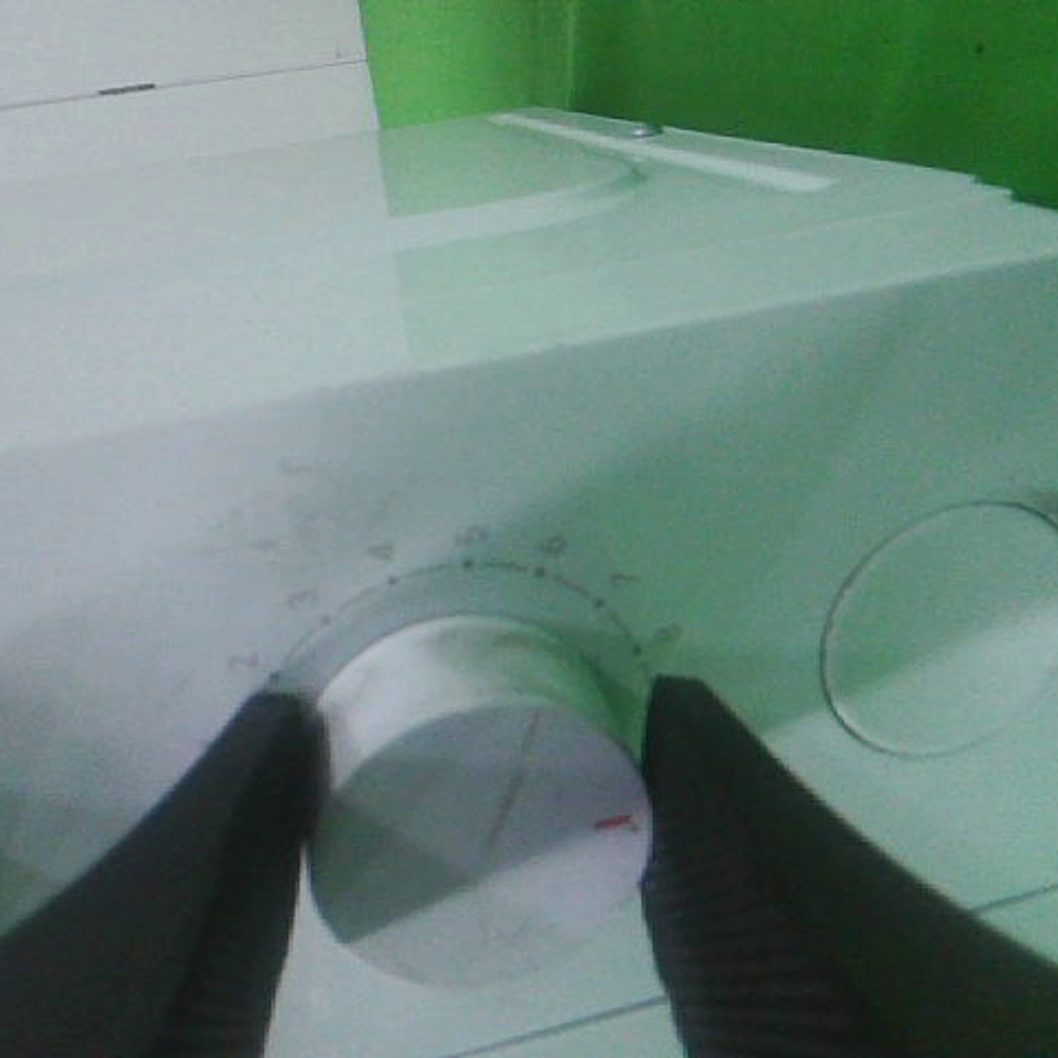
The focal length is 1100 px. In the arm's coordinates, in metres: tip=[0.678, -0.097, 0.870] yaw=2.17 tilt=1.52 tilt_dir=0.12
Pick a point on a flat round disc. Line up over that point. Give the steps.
Flat round disc: pixel (953, 627)
Going straight down, the gripper lands at: (459, 774)
Offset right in the picture ≈ -0.009 m (measured parallel to the ground, though from here the point appears right of the landing spot)
Offset up in the picture ≈ -0.010 m (measured parallel to the ground, though from here the point appears above the landing spot)
Picture right, in the arm's axes = (cos(yaw), sin(yaw)) = (cos(2.17), sin(2.17)) = (-0.564, 0.826)
Picture up, in the arm's axes = (-sin(yaw), cos(yaw)) = (-0.826, -0.564)
Move = offset right * picture right + offset up * picture up = -0.009 * (-0.564, 0.826) + (-0.010) * (-0.826, -0.564) = (0.013, -0.002) m
Target = tip + move = (0.678, -0.097) + (0.013, -0.002) = (0.691, -0.099) m
Distance to move = sqrt(0.013^2 + (-0.002)^2) = 0.013 m
Already lined up (within 0.02 m)? 0.013 < 0.02, so yes
